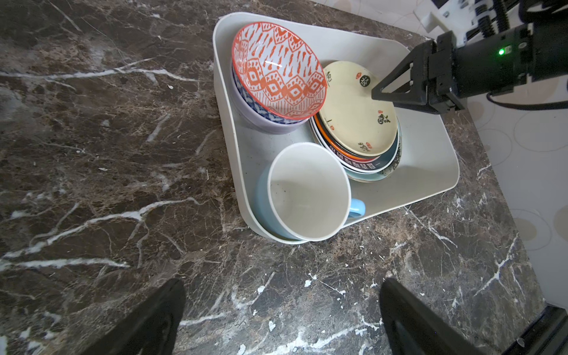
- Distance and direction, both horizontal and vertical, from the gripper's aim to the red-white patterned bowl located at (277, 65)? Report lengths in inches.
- Left: 0.1 inches / up: 3.6 inches.
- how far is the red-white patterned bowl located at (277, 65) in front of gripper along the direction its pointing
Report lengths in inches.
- 9.6 inches.
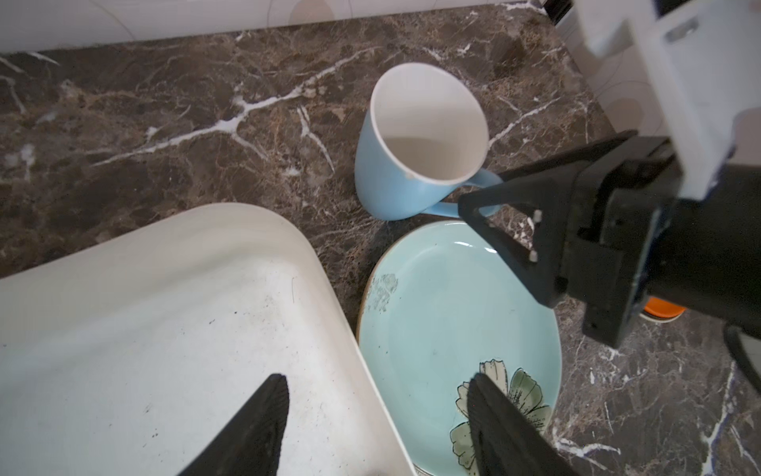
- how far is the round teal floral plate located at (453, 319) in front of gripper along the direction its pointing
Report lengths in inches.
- 5.0 inches.
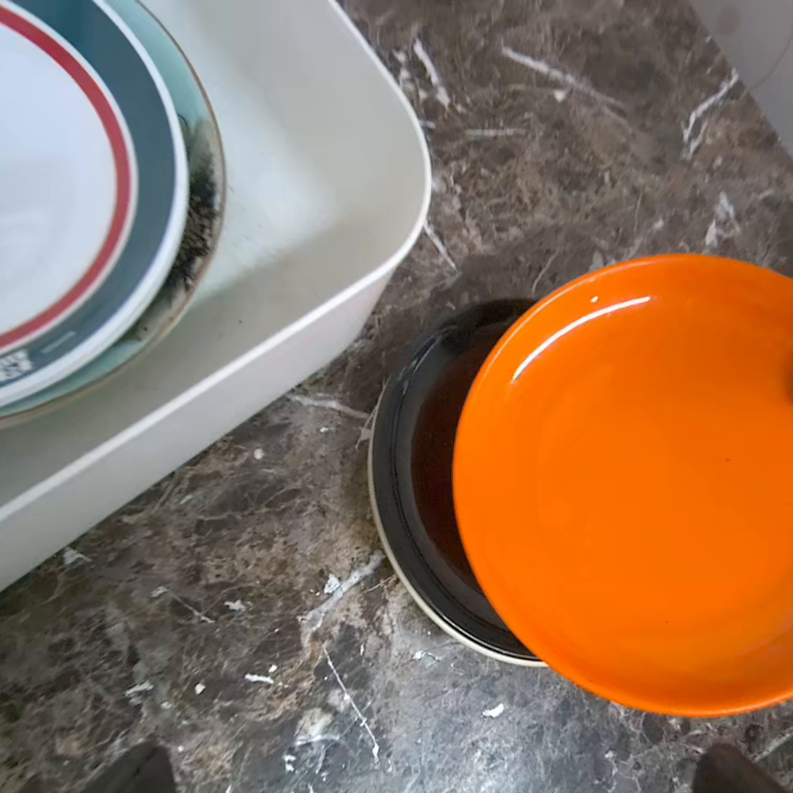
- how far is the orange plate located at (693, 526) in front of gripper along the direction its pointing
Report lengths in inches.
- 4.1 inches.
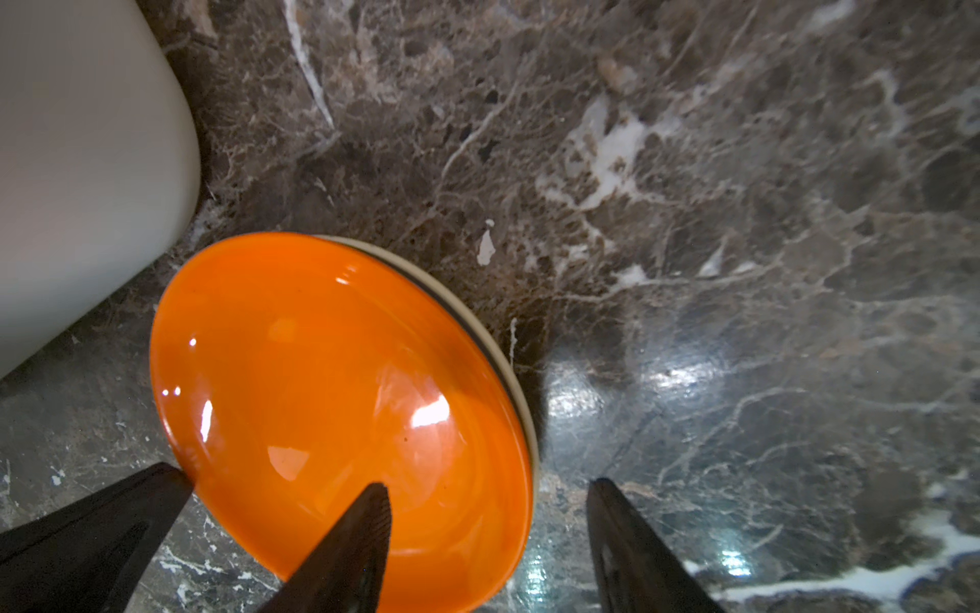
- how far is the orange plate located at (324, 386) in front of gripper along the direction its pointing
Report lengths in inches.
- 1.6 inches.
